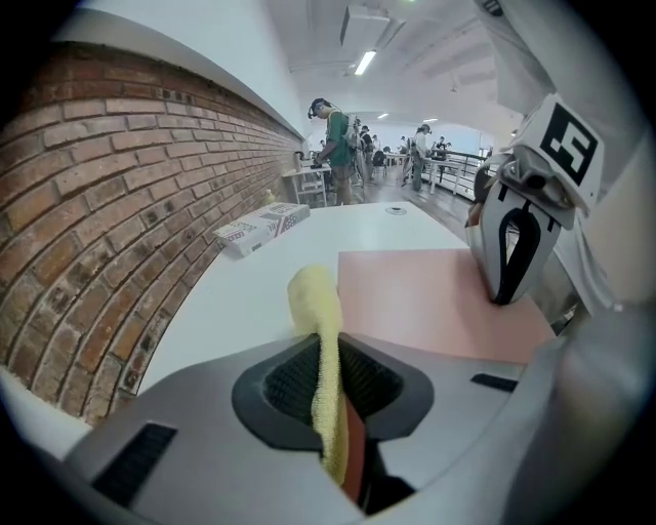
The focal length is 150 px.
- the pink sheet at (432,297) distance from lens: 13.3 cm.
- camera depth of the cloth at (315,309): 11.9 cm.
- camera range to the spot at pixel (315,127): 344.4 cm.
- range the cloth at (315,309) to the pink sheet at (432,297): 11.4 cm.
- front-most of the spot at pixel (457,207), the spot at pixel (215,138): The spot at pixel (215,138).
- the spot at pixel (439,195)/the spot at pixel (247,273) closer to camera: The spot at pixel (247,273).
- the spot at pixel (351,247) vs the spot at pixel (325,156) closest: The spot at pixel (351,247).
